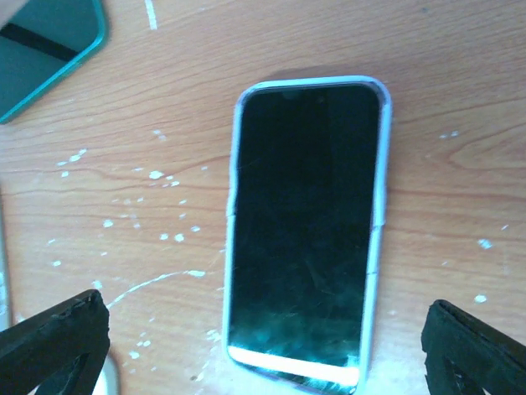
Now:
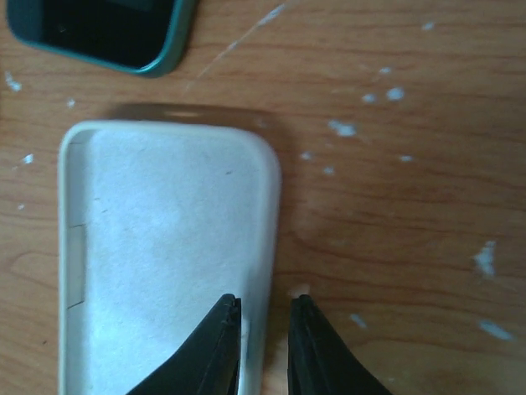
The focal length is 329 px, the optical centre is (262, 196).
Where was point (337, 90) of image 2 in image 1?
[130, 339]
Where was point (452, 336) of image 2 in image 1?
out of view
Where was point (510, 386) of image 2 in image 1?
out of view
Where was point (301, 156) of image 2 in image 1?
[123, 364]
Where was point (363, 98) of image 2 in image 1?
[138, 344]
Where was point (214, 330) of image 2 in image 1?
on the gripper
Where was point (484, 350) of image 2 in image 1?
out of view
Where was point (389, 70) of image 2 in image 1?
[143, 334]
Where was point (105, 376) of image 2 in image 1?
out of view
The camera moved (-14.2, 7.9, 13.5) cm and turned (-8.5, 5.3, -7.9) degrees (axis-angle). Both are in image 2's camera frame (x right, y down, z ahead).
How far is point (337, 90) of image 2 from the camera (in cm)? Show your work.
Same point in image 1: (130, 339)
Lens distortion: small
With the camera's turn undone = (130, 339) rotated by (8.5, -5.3, 7.9) degrees = (85, 268)
Shift in x = 85 − 337 = -252 px
Pixels from centre = 85 − 262 = -177 px
Depth = (focal length × move right − pixels from centre × move ahead) ÷ shift = (329 × (-14.2) − (-177) × 13.5) ÷ (-252) = (-4671.8 − (-2389.5)) ÷ (-252) = -2282.3 ÷ (-252) = 9.1 cm
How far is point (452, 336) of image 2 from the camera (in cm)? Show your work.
Same point in image 1: out of view, so can't triangulate
Depth by eye ≈ 8.4 cm
